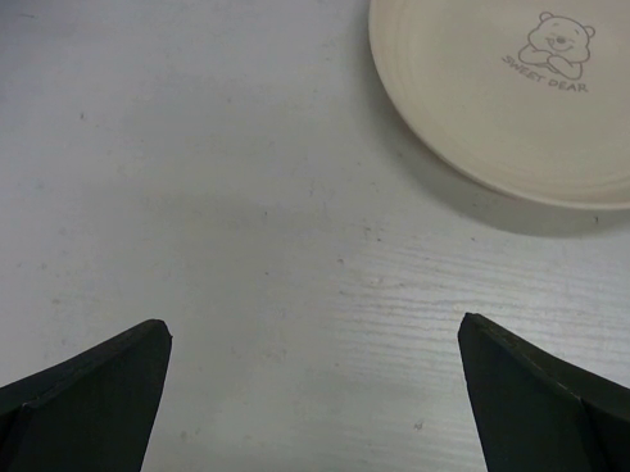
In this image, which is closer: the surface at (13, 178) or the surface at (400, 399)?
surface at (400, 399)
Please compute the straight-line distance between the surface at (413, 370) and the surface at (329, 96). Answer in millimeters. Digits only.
147
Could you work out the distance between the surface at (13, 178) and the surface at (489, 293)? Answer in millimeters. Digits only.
250
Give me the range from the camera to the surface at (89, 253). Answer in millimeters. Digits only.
255
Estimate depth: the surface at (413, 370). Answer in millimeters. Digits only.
223
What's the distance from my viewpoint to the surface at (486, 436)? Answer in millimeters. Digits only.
121
